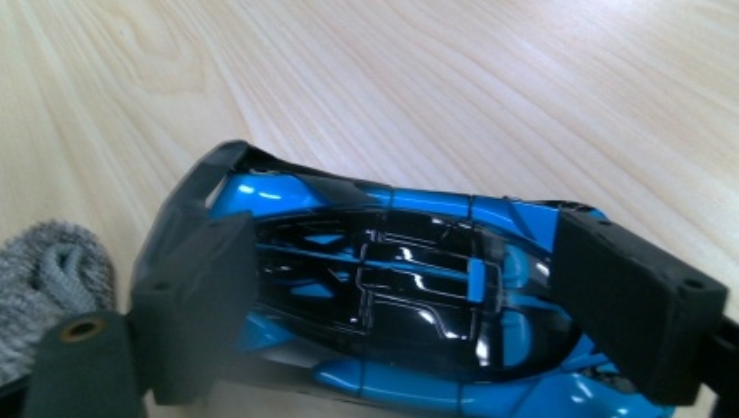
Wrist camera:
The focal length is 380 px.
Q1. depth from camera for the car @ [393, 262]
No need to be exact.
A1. about 10 centimetres

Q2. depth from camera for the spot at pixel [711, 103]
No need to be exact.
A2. about 16 centimetres

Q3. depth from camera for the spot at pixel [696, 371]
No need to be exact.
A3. about 6 centimetres

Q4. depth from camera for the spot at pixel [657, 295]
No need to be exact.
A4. about 6 centimetres

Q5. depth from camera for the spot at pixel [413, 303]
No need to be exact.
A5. about 9 centimetres

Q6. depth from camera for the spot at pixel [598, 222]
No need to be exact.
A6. about 8 centimetres

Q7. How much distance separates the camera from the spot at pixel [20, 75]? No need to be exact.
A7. about 19 centimetres

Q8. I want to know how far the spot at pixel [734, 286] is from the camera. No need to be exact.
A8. about 13 centimetres

